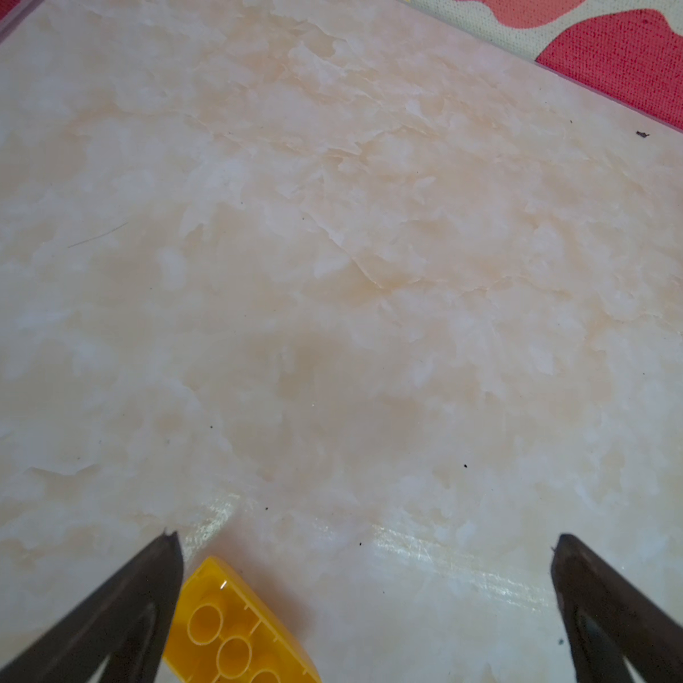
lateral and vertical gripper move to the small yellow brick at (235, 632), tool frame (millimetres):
left by 51, down by 78
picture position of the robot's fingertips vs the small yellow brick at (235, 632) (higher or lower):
higher
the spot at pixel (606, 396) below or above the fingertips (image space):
above
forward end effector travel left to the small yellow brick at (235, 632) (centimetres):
2.5
